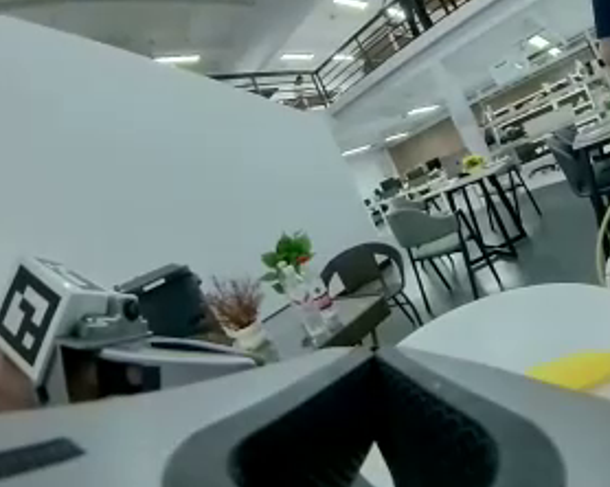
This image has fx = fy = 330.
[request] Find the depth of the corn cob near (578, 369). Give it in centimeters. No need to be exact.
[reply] Somewhere near 33 centimeters.
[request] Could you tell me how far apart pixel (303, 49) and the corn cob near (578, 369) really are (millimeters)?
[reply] My estimate is 7133 millimeters.
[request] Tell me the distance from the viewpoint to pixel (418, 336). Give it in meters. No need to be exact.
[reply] Roughly 0.69 meters.
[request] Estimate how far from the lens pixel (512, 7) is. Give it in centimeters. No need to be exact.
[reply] 307 centimeters from the camera.
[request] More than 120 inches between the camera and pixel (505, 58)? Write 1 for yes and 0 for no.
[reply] 1
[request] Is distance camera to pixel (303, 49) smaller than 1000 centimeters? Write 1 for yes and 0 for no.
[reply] 1
